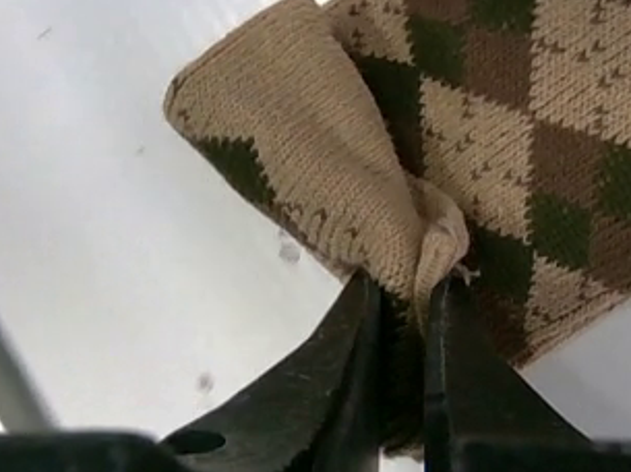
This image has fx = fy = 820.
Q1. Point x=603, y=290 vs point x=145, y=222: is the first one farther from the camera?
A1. No

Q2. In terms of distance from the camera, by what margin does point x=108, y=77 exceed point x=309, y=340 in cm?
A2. 8.4

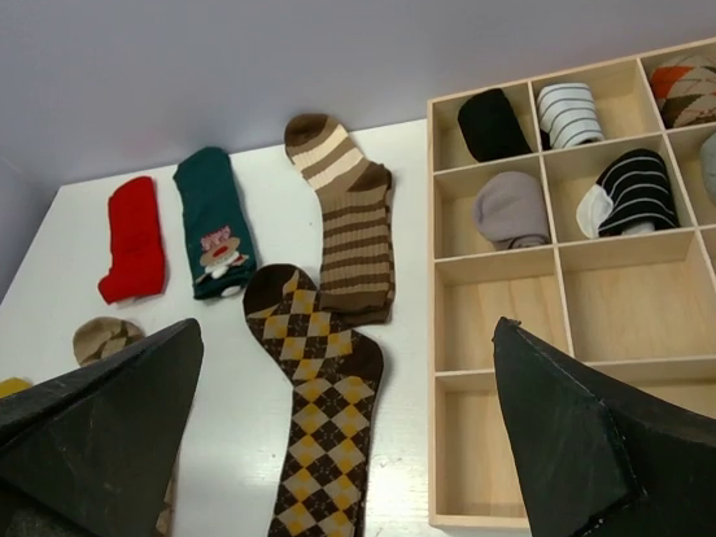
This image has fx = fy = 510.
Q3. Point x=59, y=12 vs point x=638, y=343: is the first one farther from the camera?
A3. Yes

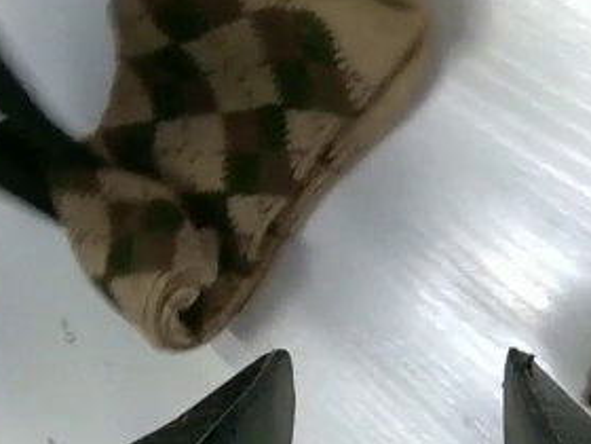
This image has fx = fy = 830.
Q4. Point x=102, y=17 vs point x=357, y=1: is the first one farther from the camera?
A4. Yes

